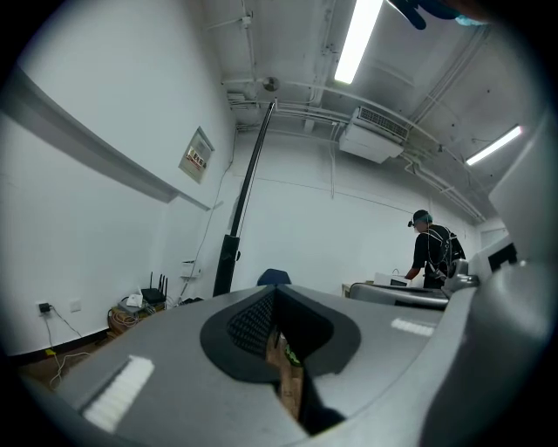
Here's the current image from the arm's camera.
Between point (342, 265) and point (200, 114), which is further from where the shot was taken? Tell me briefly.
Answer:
It's point (342, 265).
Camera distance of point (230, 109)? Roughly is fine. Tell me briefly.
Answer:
Maybe 1.7 metres.
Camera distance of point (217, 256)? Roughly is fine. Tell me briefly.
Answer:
Roughly 1.9 metres from the viewpoint.
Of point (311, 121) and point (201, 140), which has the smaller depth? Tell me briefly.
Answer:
Point (201, 140) is closer to the camera.
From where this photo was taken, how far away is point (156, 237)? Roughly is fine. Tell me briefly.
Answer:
Roughly 1.1 metres from the viewpoint.
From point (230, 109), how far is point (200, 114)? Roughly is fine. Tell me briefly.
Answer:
Looks like 0.8 metres.
